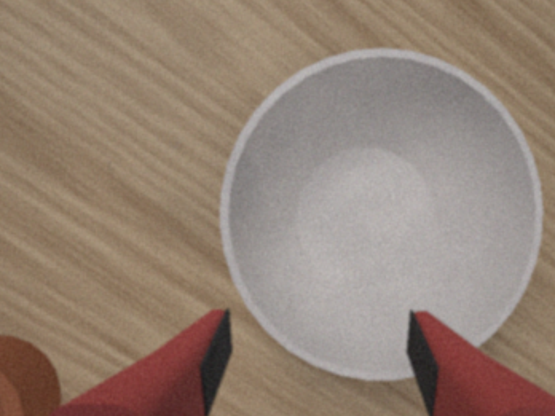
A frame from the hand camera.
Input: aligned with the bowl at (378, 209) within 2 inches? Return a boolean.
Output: true
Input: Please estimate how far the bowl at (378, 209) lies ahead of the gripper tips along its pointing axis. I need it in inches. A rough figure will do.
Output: 3 inches from the fingertips.
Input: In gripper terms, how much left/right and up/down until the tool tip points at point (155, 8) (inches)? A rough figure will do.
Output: 3 inches left and 4 inches up, roughly.
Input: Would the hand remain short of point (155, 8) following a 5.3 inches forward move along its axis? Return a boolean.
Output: false
